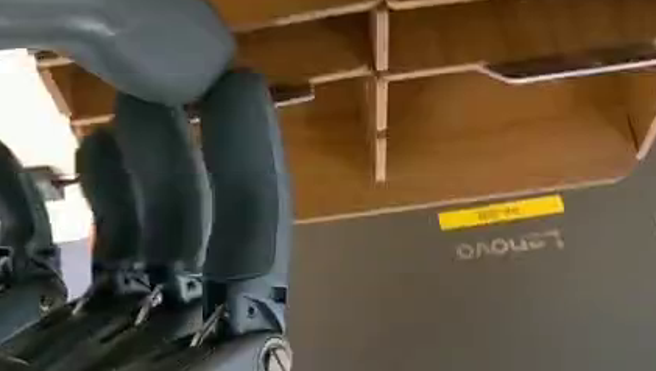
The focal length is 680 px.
**Question:** Is the separation between point (426, 158) and the camera under 63 centimetres?
**Answer:** Yes

**Question:** How big is the depth gap between point (365, 254) and point (476, 139)?
**Answer:** Approx. 16.8 centimetres

**Question:** What's the camera depth reading for point (524, 264)?
**Answer:** Approx. 42.6 centimetres

**Question:** Say whether point (624, 272) is located less than 90 centimetres from the camera that shot this.
**Answer:** Yes

**Question:** Calculate the distance from point (524, 264) to point (365, 254).
**Answer:** Approx. 9.5 centimetres

**Question:** Are the camera and point (25, 113) separated by more than 20 centimetres?
**Answer:** Yes

**Question:** Give me the range from the camera to point (395, 325).
**Answer:** Approx. 41.5 centimetres

**Question:** Work out how far point (624, 272) is from point (25, 113).
**Answer:** Approx. 38.9 centimetres

